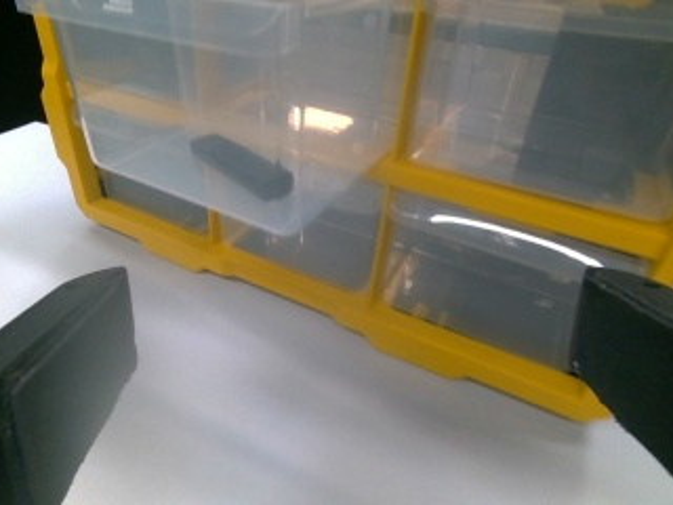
Prompt: Roughly how far is the spot at <144, 200> from the spot at <478, 251> in the actual scene? (Unit: millimetres) Leave out the unit.
Response: 247

Prompt: Depth reading at the spot at <144, 200>? (Unit: millimetres) Leave out the unit.
Response: 343

Prompt: How far from the spot at <657, 221> is the spot at <106, 478>? (Unit: millimetres) Leave out the unit.
Response: 267

Prompt: Along the viewing direction, how far away is the spot at <106, 478>? (Unit: millimetres) Leave out the unit.
Response: 207

